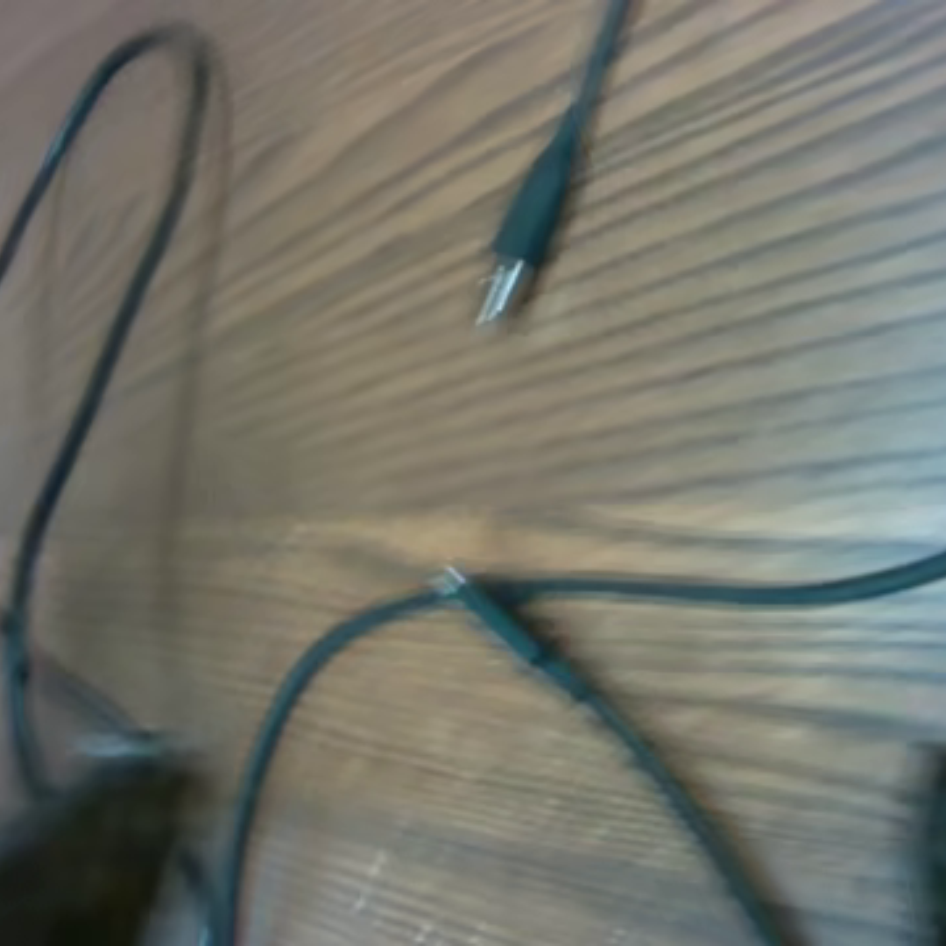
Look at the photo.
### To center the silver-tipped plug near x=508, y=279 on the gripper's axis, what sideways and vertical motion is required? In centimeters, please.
1.4cm to the left, then 2.8cm up

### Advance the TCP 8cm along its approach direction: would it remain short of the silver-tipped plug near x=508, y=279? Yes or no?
Yes

